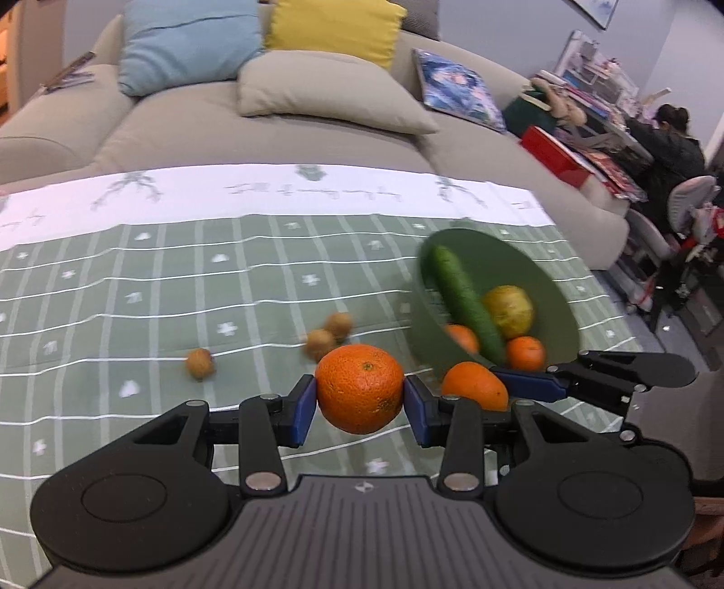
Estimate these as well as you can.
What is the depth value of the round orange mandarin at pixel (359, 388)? about 13.8 cm
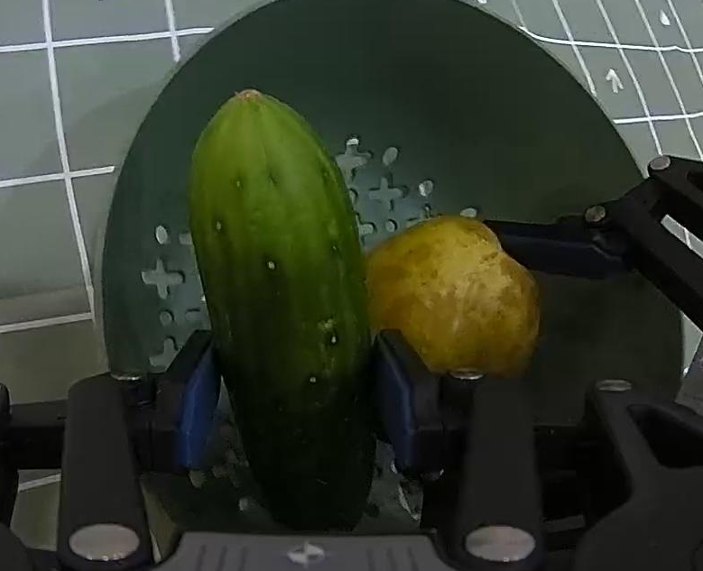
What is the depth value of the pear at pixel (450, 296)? about 19.7 cm
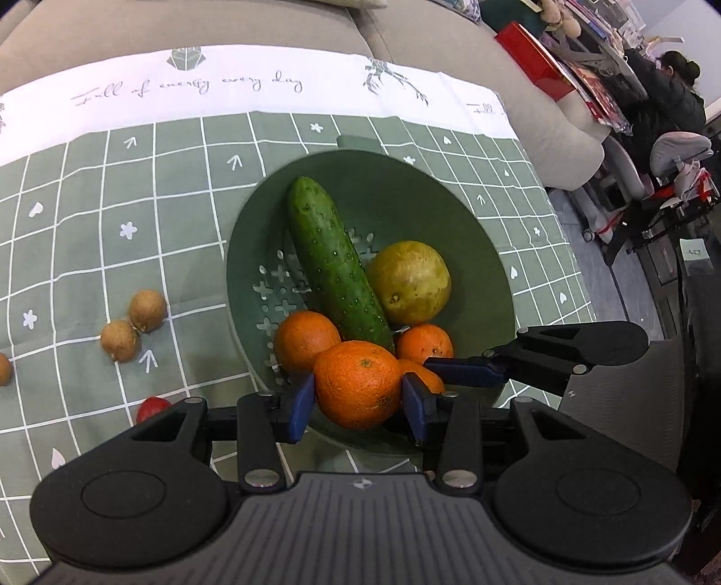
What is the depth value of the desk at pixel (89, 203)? about 19.5 cm
